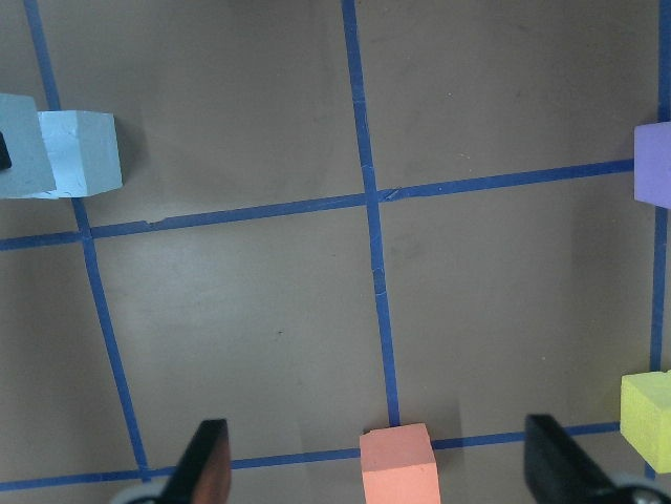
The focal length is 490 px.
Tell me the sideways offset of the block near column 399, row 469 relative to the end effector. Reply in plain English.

The side-to-side move that centers the gripper on the block near column 399, row 469 is 3.8 cm right.

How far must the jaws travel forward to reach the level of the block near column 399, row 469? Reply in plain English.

The approach-axis offset between the TCP and the block near column 399, row 469 is 21.9 cm.

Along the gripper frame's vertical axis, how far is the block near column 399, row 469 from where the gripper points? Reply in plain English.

The up/down move of the end effector in its own frame that lines it up with the block near column 399, row 469 is 14.3 cm down.

